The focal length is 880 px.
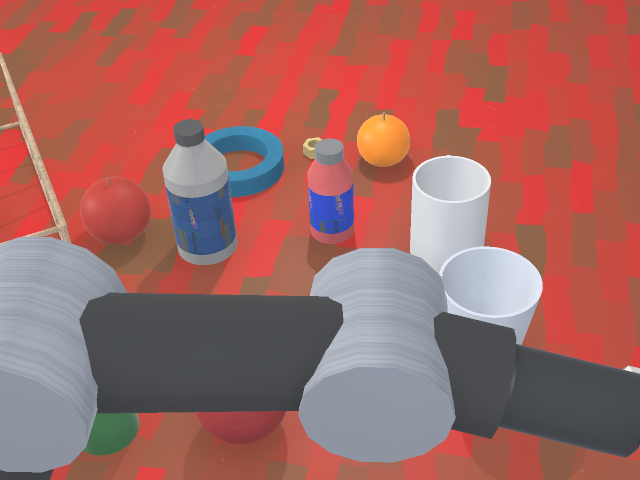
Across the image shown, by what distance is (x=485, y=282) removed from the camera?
0.83 meters

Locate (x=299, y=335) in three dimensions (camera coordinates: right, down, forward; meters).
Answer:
(-0.011, 0.049, 0.452)

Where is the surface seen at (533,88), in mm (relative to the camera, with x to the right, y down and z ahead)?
(291, -206, 1198)

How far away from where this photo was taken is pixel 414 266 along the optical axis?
49.3 centimetres

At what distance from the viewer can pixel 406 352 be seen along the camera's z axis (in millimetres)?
442

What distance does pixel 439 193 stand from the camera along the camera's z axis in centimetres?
95.2

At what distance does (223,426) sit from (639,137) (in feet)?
2.19

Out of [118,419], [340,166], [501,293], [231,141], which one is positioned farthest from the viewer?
[231,141]

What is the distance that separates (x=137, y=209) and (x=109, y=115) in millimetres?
286

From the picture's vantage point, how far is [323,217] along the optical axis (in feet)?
3.12

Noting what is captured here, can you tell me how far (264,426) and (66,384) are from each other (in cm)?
35.7

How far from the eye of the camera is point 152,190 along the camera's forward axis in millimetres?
1060

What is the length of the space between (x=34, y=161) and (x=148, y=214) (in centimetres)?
22.6

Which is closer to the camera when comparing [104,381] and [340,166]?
[104,381]

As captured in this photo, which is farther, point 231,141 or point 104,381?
point 231,141

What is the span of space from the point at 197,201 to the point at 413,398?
499 mm

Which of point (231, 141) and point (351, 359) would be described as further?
point (231, 141)

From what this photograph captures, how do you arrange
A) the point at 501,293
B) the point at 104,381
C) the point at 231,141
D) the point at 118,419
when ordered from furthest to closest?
the point at 231,141, the point at 501,293, the point at 118,419, the point at 104,381

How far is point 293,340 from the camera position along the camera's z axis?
450 mm

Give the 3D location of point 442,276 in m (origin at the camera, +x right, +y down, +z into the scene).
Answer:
(0.110, 0.033, 0.788)

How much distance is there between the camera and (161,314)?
1.451 ft

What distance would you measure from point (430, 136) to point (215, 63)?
357 millimetres

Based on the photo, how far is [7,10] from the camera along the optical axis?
1.44 meters
